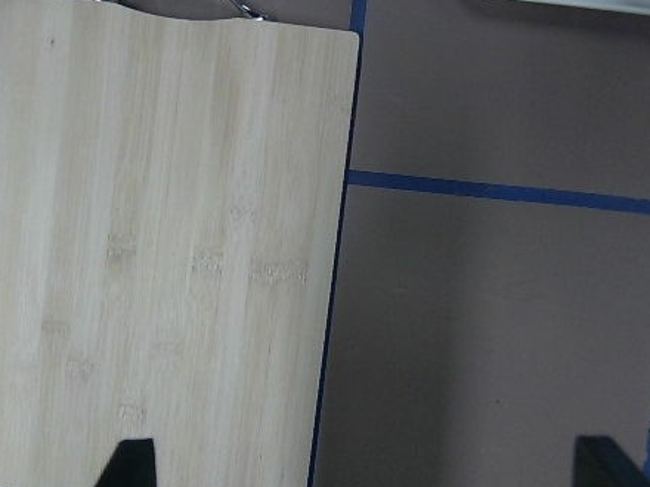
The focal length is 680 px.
What's the distance to the spot at pixel [319, 279] from the camera position? roughly 46.2 centimetres
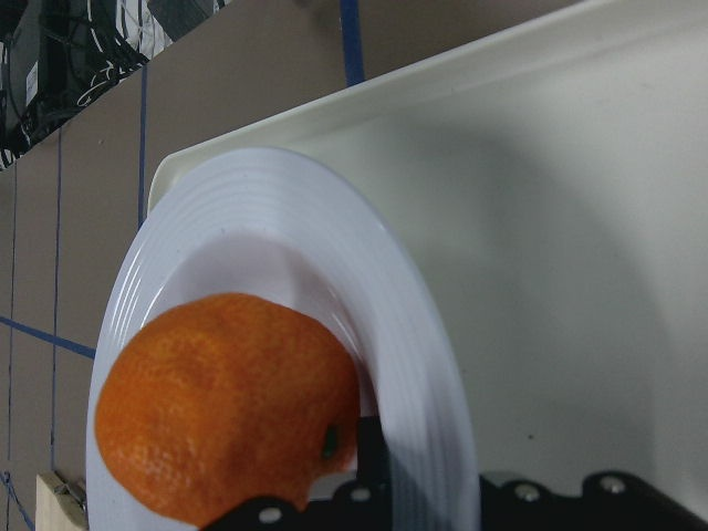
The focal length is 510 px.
What's the distance to the spot at pixel [262, 313] from the camera position? roughly 16.0 centimetres
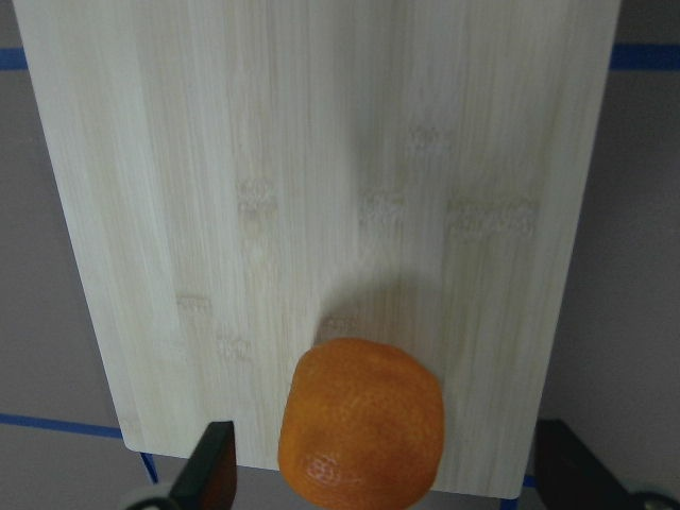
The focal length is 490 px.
What's the distance to the spot at pixel [247, 445] from the camera position? roughly 29.5 centimetres
